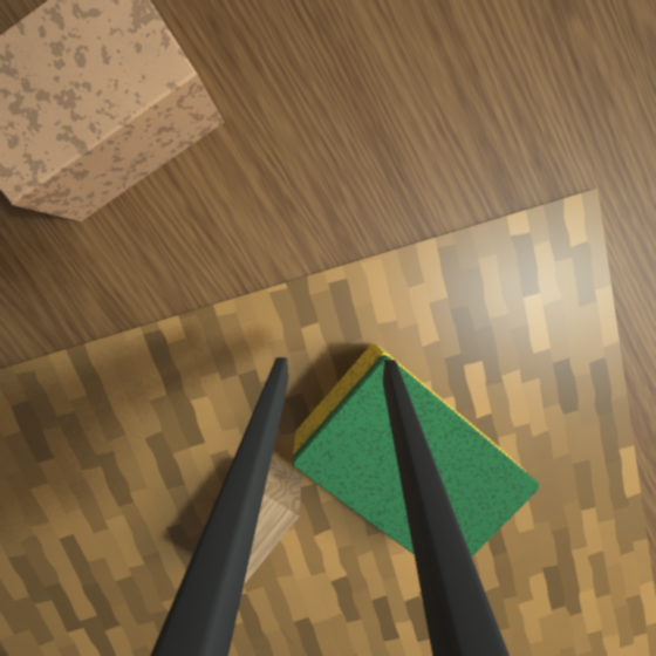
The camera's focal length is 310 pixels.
Input: So how far away from us is the box at <93, 103> in this picture?
Output: 112 mm
Input: How much is the distance from the sponge at <367, 462> to the box at <93, 103>?
Output: 177 mm
Input: What depth would a depth sensor at the camera report for the sponge at <367, 462>?
Output: 144 mm
Input: What's the distance from my viewpoint to the spot at <236, 86>?
Output: 147 mm
